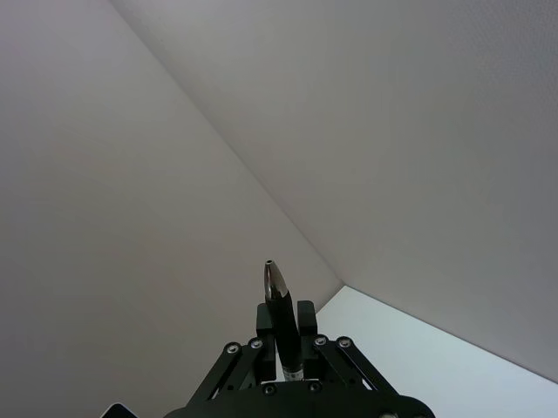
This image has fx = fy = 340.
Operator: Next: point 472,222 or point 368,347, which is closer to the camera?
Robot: point 472,222
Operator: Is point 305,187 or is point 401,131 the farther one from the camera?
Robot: point 305,187
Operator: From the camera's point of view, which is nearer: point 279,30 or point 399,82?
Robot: point 399,82
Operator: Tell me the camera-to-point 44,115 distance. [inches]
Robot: 27.2
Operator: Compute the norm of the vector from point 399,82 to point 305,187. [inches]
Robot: 14.0
